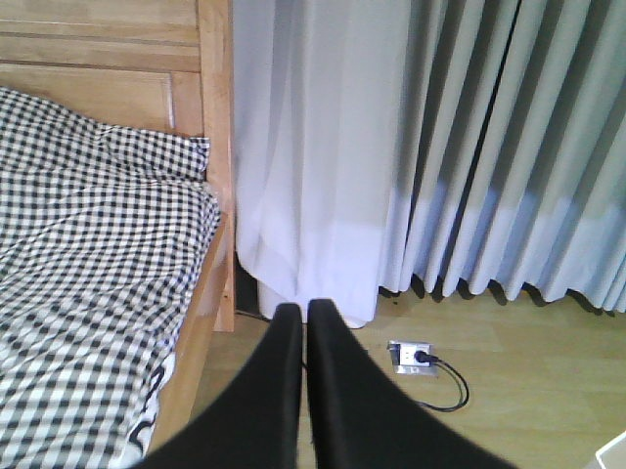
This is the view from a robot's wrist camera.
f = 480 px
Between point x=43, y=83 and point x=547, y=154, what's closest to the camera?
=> Point x=43, y=83.
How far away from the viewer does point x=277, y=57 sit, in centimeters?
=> 117 centimeters.
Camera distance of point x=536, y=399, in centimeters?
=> 129 centimeters.
